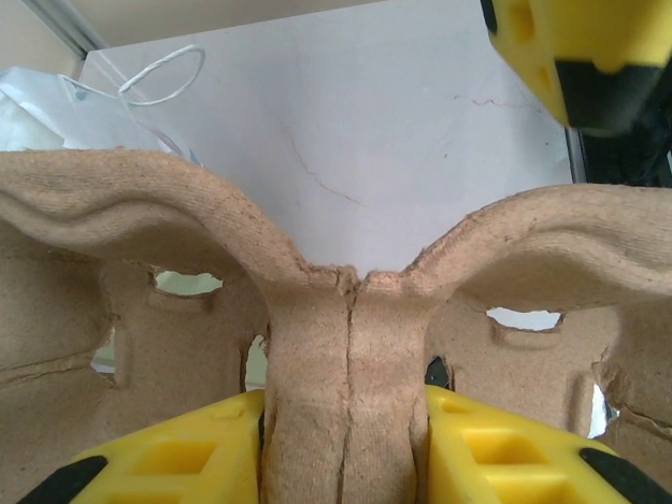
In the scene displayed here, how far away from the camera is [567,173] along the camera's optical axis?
0.435 metres

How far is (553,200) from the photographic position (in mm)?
68

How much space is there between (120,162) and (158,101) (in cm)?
62.9

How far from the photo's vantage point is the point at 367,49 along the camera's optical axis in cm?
56.0

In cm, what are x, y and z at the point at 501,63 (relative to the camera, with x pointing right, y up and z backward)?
(19.8, 22.5, -50.2)

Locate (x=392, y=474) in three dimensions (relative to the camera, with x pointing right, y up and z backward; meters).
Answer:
(0.009, -0.036, -0.067)

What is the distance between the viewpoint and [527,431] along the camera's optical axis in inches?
2.75

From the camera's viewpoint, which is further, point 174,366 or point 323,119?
point 323,119

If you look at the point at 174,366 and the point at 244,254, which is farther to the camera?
the point at 174,366

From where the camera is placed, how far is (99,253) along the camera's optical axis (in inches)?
3.36

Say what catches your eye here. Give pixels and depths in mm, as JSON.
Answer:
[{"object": "brown pulp cup carrier", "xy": [152, 210], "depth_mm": 76}]

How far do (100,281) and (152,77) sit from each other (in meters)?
0.647

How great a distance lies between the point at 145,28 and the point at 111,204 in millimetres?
789

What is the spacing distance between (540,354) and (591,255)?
3.5 cm

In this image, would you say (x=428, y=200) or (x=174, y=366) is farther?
(x=428, y=200)

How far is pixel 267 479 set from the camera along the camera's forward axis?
70 mm

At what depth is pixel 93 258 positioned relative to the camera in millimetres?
101

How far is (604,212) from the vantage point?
7.0cm
